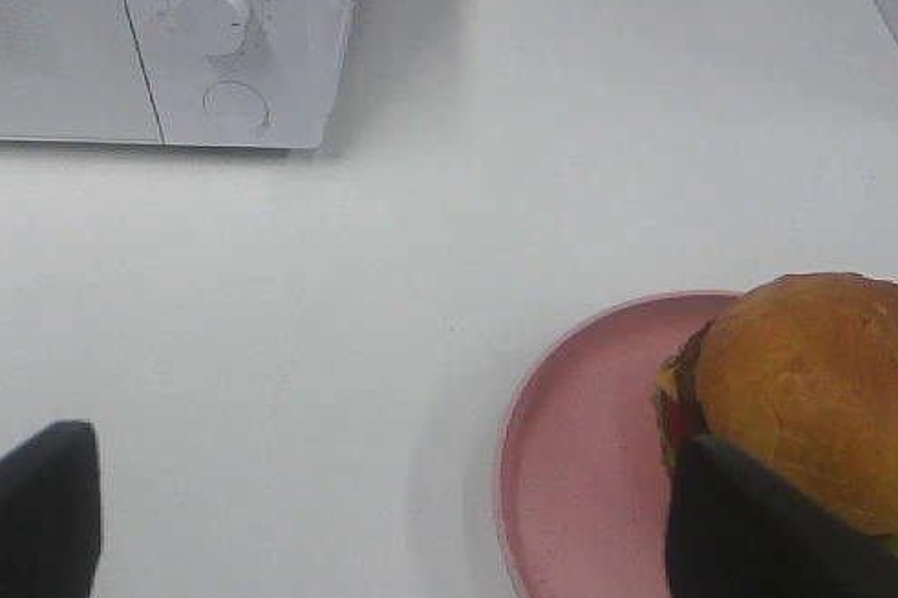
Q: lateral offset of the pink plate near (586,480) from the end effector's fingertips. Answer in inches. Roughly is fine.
Right by 3 inches.
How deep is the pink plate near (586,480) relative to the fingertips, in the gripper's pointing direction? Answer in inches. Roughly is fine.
About 8 inches.
